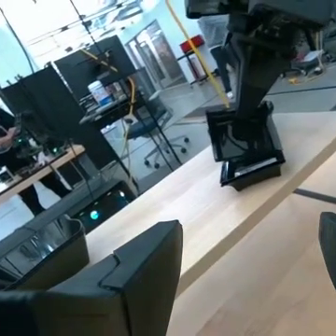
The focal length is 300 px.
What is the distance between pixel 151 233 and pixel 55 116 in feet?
10.22

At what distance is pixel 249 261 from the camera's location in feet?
1.34

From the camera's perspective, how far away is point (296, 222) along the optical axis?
42.2cm

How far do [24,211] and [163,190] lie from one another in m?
2.95

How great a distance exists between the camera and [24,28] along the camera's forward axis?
12.202 ft

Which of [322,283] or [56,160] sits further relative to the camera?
[56,160]

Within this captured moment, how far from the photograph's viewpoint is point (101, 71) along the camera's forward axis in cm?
279.1

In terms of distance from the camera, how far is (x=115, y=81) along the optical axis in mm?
2785

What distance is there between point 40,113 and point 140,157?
4.126ft

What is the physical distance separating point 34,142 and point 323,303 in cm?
291.6

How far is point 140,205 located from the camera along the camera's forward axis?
379mm

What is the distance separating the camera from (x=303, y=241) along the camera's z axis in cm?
38.3

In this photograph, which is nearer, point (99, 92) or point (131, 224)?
point (131, 224)

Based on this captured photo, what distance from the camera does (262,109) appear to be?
0.31 m

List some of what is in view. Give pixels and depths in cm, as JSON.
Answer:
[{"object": "plate", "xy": [244, 153], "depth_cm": 30.2}]

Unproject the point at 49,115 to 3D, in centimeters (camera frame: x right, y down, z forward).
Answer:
(-106.4, -48.5, 299.4)

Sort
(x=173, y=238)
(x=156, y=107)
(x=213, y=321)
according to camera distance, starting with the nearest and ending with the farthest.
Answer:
(x=173, y=238)
(x=213, y=321)
(x=156, y=107)

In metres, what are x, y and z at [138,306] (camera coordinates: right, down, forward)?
(-0.006, 0.031, 0.068)
